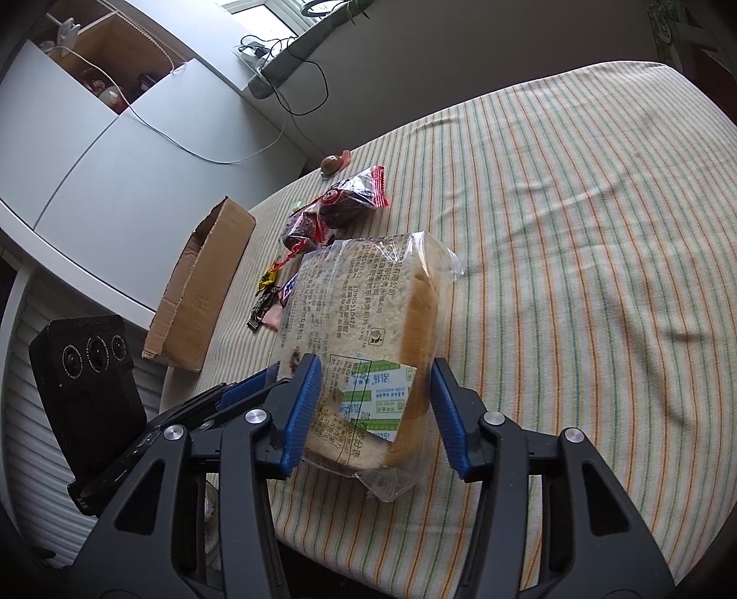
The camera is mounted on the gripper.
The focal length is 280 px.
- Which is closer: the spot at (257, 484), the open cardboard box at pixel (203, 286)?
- The spot at (257, 484) is closer.
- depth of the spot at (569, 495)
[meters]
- About 0.040 meters.
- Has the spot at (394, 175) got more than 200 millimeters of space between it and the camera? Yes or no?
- yes
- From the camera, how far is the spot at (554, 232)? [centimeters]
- It's 13.3 centimeters away.
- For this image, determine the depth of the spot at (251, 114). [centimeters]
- 65.1 centimeters or so.
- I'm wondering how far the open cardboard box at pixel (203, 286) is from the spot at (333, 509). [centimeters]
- Roughly 30.6 centimeters.
